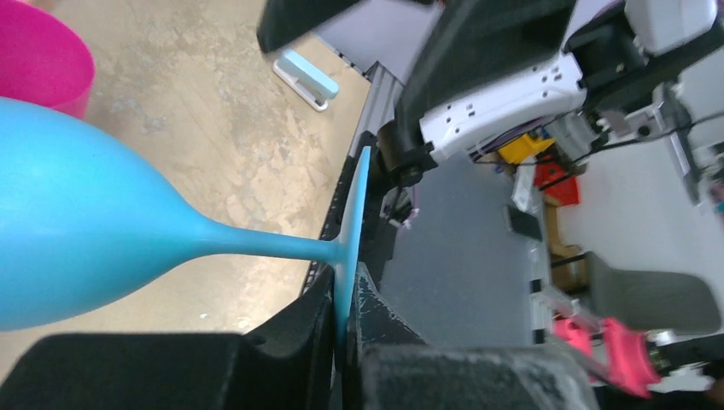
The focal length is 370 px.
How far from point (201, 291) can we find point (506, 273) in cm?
60.1

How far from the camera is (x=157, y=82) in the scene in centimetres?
45.1

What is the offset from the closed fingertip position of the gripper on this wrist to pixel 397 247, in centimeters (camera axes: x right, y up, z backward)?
(5.6, -3.7, -44.7)

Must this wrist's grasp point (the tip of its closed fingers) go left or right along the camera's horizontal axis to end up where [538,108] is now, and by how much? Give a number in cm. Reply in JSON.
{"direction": "right", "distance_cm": 21.2}

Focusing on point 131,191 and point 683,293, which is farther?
point 683,293

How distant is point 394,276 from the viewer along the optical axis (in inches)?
22.39

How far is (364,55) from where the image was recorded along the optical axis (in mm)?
754

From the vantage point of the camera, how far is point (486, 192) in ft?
2.746

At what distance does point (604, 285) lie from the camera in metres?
2.080

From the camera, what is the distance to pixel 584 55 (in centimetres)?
41.5

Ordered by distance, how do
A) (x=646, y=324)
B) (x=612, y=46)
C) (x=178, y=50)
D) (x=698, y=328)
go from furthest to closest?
(x=646, y=324), (x=698, y=328), (x=178, y=50), (x=612, y=46)

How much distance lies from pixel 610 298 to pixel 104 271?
97.96 inches

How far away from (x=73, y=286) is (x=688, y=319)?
252.7 cm

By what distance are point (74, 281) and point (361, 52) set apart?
732 millimetres

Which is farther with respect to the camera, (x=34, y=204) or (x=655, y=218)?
(x=655, y=218)

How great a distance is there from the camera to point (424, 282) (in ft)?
1.986

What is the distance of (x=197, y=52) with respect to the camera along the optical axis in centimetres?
50.4

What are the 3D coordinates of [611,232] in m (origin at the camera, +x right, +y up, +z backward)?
(1.680, -0.166, -2.500)

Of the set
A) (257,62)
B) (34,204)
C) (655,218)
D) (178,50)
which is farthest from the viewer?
(655,218)

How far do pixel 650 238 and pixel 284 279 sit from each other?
2.647 m

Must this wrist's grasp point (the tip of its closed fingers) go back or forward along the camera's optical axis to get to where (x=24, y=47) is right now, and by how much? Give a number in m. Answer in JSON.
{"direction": "forward", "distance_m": 0.109}

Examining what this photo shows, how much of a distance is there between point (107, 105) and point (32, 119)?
14.44 inches

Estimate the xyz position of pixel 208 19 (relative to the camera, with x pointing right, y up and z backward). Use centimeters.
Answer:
(-23.5, 28.0, -53.7)

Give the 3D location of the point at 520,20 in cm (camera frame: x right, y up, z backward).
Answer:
(5.7, 7.0, -13.5)

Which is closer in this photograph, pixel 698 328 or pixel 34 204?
pixel 34 204

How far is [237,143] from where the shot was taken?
49.0 cm

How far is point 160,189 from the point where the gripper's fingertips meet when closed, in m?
0.074
